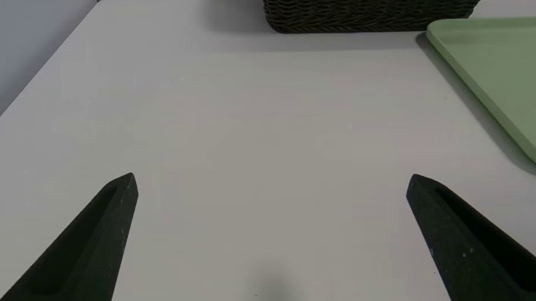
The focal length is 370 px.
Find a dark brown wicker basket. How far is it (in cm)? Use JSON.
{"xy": [304, 9], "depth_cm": 41.0}
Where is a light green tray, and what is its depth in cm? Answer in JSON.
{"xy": [527, 61], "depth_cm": 36.5}
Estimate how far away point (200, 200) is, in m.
0.245
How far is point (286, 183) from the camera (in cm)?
25.4
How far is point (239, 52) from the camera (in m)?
0.401
